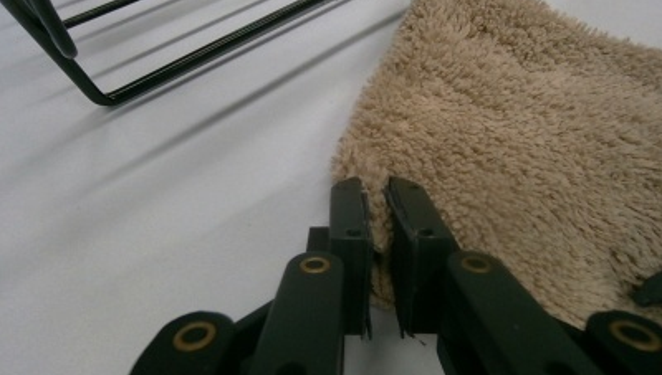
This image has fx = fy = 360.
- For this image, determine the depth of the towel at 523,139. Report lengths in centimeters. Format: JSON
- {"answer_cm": 10.2}
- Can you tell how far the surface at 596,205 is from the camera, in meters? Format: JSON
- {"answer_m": 0.095}
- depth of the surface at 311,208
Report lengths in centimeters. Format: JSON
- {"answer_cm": 11.6}
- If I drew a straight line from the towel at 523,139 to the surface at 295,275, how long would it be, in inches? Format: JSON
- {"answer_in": 3.1}
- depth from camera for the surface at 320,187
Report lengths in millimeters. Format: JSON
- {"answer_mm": 119}
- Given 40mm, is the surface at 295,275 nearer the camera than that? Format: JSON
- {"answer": false}
